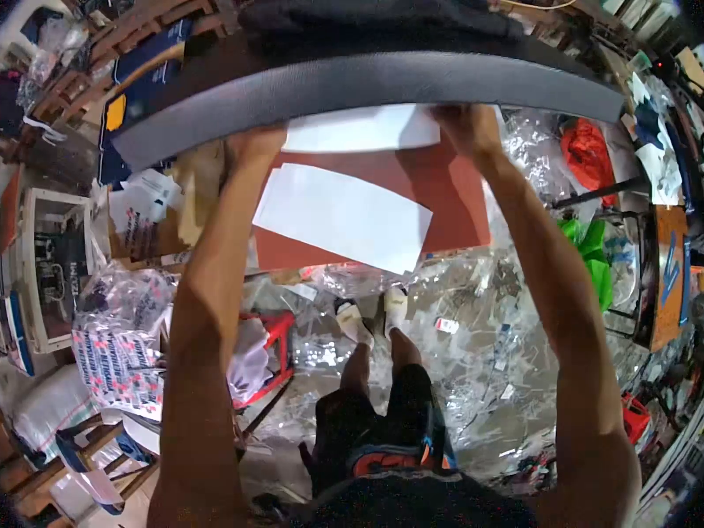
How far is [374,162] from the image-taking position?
0.420 meters

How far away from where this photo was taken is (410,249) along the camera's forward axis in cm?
41.0

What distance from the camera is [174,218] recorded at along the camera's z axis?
2.369ft

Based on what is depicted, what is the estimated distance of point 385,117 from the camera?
1.218 ft

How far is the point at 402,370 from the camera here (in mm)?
713

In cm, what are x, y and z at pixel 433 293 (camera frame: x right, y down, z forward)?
(38.1, 13.7, 122.6)

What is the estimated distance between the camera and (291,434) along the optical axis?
51.18 inches

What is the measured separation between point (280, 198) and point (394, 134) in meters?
0.206

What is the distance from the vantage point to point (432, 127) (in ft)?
1.238

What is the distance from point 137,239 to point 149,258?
83 millimetres

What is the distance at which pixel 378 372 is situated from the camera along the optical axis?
1.242 metres

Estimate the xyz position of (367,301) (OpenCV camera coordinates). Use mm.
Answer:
(76, 179, 1280)

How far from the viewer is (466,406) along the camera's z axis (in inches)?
49.14

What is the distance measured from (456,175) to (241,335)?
0.868 metres

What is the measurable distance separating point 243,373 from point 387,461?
0.579 m

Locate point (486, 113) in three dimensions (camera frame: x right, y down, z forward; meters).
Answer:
(0.186, -0.205, 0.297)
